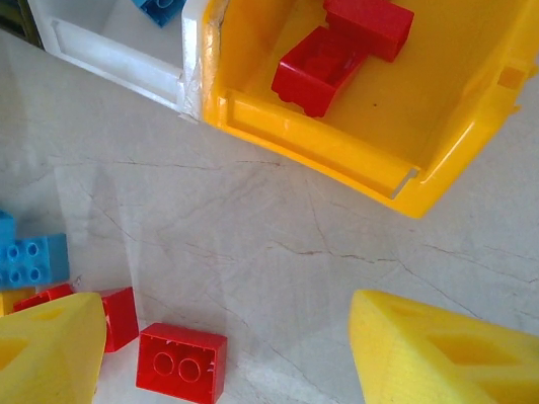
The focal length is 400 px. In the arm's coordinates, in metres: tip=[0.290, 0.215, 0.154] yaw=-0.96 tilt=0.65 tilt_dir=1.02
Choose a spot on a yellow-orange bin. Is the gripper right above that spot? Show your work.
Yellow-orange bin: pixel (467, 135)
Spot straight below the gripper: (296, 254)
Gap right in the picture ≈ 0.071 m
Gap up in the picture ≈ 0.051 m
Picture right, in the arm's axes = (cos(yaw), sin(yaw)) = (cos(-0.96), sin(-0.96)) = (0.574, -0.819)
Picture up, in the arm's axes = (-sin(yaw), cos(yaw)) = (0.819, 0.574)
Move = gap right × picture right + gap up × picture up = 0.071 × (0.574, -0.819) + 0.051 × (0.819, 0.574) = (0.083, -0.029) m
Target = tip + move = (0.290, 0.215) + (0.083, -0.029) = (0.373, 0.186) m
Length of the move = √(0.083² + (-0.029)²) = 0.088 m
Lined up (within 0.02 m)? 0.088 ≥ 0.02, so no
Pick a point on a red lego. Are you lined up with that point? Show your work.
Red lego: pixel (181, 364)
Spot straight below the gripper: (296, 254)
Gap right in the picture ≈ -0.063 m
Gap up in the picture ≈ -0.059 m
Picture right, in the arm's axes = (cos(yaw), sin(yaw)) = (cos(-0.96), sin(-0.96)) = (0.574, -0.819)
Picture up, in the arm's axes = (-sin(yaw), cos(yaw)) = (0.819, 0.574)
Move = gap right × picture right + gap up × picture up = -0.063 × (0.574, -0.819) + (-0.059) × (0.819, 0.574) = (-0.084, 0.018) m
Target = tip + move = (0.290, 0.215) + (-0.084, 0.018) = (0.206, 0.233) m
Length of the move = √((-0.084)² + 0.018²) = 0.086 m
Lined up (within 0.02 m)? 0.086 ≥ 0.02, so no
